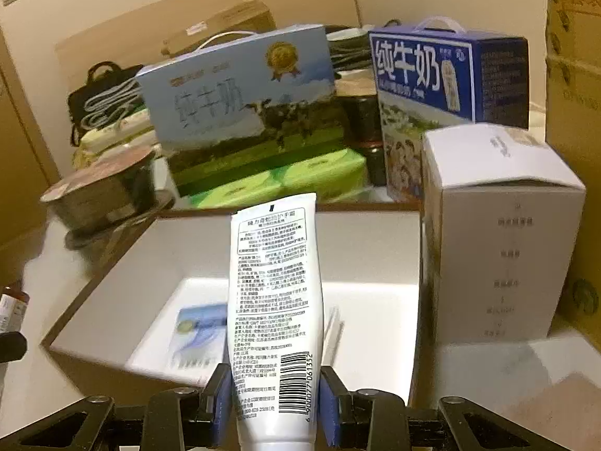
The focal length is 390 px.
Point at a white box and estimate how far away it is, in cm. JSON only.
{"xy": [500, 238], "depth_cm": 28.8}
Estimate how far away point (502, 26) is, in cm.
78.9
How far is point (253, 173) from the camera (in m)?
0.58
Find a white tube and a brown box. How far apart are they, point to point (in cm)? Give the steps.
White tube: pixel (272, 306), depth ≈ 14.6 cm
Brown box: pixel (87, 365), depth ≈ 31.0 cm
Difference across the image ≈ 17.7 cm
Depth difference = 31.0 - 14.6 = 16.4 cm
Distance = √(difference across the image² + depth difference²) = √(17.7² + 16.4²) = 24.1 cm
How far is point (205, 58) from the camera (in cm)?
46.3
